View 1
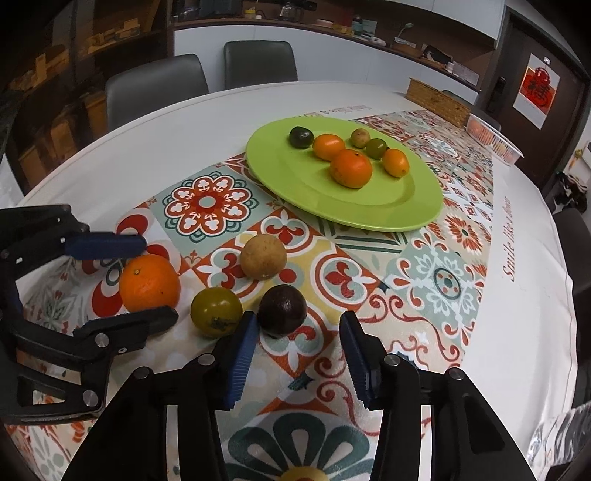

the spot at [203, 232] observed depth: 16 cm
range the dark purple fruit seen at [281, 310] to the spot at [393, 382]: 7 cm
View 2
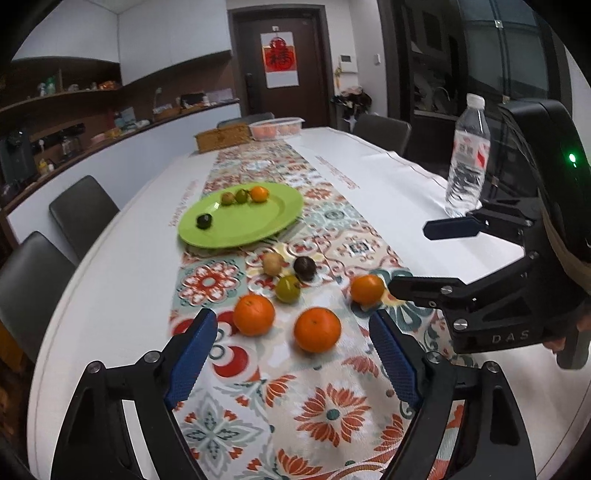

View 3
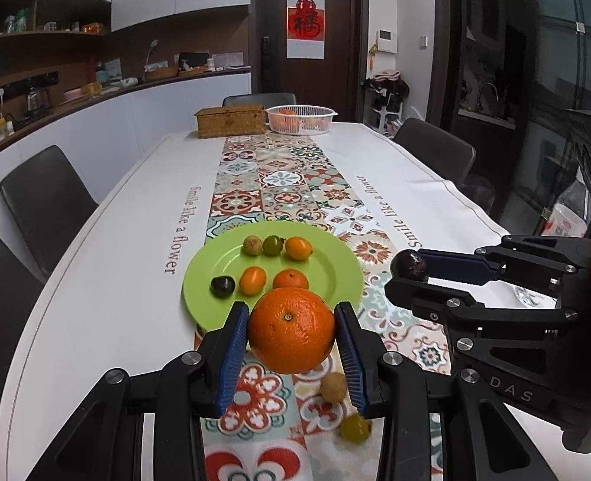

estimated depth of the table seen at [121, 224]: 44 cm
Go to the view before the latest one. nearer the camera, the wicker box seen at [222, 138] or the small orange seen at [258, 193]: The small orange
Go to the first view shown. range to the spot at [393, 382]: 7 cm
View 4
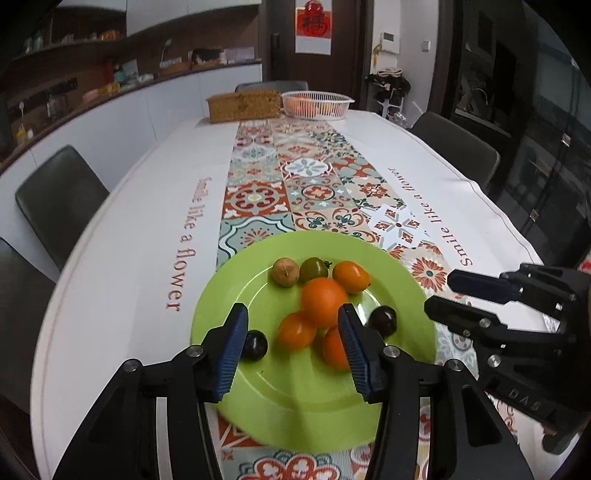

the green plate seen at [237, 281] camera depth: 22 cm
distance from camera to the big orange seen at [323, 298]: 17 cm
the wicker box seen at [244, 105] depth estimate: 65 cm
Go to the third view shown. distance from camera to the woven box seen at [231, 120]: 87 cm
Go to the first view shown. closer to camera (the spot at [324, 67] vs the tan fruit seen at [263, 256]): The tan fruit seen at [263, 256]
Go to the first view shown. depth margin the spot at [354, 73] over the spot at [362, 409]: 117 cm
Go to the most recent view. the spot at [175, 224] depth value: 30 cm
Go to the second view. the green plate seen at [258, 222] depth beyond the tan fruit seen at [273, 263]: 11 cm
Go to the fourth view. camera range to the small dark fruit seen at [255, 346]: 16 cm
